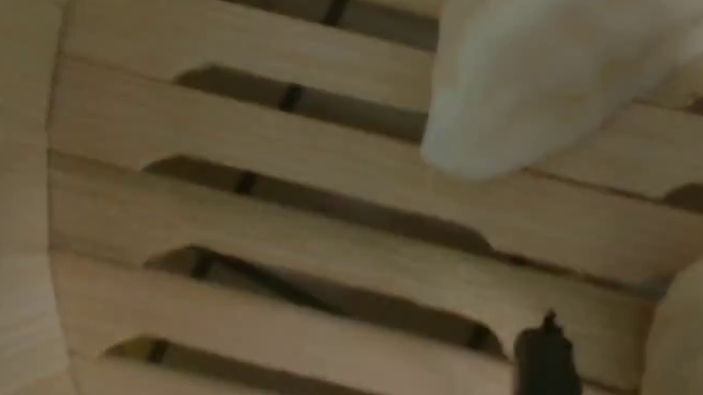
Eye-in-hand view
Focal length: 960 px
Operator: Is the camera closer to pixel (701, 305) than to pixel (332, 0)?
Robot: Yes.
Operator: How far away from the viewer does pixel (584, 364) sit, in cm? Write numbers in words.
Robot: Fourteen centimetres.
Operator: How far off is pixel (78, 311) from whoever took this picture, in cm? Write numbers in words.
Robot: Fifteen centimetres.
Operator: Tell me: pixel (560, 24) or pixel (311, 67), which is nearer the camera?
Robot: Pixel (560, 24).
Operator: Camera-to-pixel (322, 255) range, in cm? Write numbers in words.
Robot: Fourteen centimetres.
